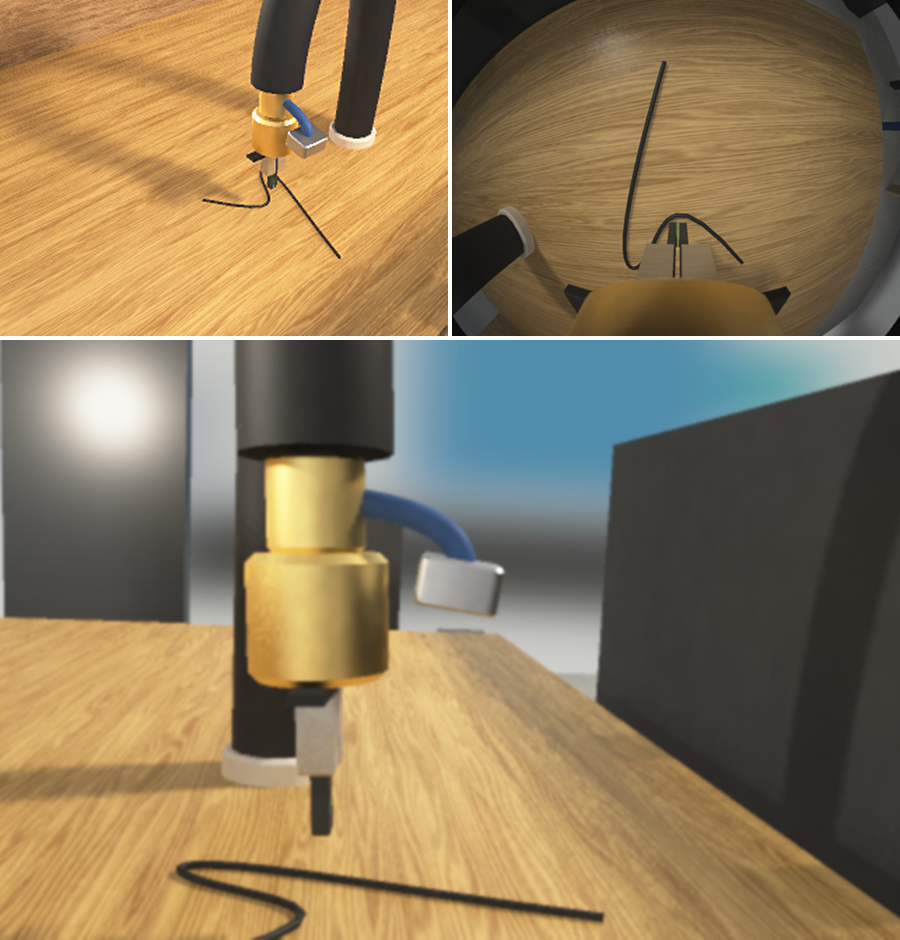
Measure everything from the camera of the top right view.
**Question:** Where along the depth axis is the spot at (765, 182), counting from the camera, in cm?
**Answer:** 16.3 cm

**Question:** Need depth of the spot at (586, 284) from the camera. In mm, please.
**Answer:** 187 mm

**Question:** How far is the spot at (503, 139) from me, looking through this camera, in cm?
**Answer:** 15.8 cm

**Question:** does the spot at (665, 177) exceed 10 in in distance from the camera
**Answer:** no

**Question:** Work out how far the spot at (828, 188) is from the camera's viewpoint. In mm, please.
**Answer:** 164 mm

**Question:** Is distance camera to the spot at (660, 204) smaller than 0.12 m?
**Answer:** no

